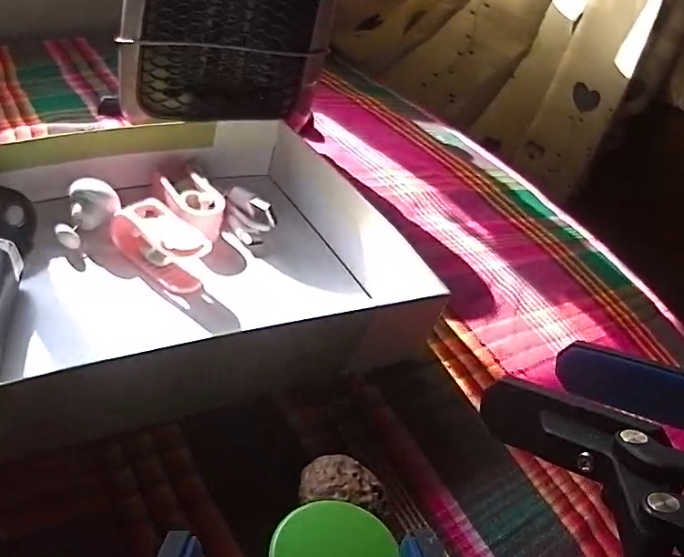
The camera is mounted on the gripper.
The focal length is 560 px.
How far off is the spot at x=433, y=555 from whoever took this picture? Answer in mm. Tell me briefly. Along the camera's viewing axis, the spot at x=433, y=555 is 98 mm out.
How far off is the spot at x=524, y=25 from whoever took this picture? Answer in mm. Tell me briefly. Along the camera's viewing axis, the spot at x=524, y=25 is 698 mm out.
How far off is the spot at x=494, y=147 from whoever took this picture? Answer in mm. Tell me briefly. Along the camera's viewing axis, the spot at x=494, y=147 is 904 mm out.
How far off is the spot at x=330, y=93 from whoever took this picture? Answer in mm. Tell me briefly. Along the camera's viewing axis, the spot at x=330, y=93 is 477 mm out.
How far off is the spot at x=17, y=333 from whoever took this picture? Answer in mm. Tell me briefly. Along the camera's viewing axis, the spot at x=17, y=333 is 181 mm out.
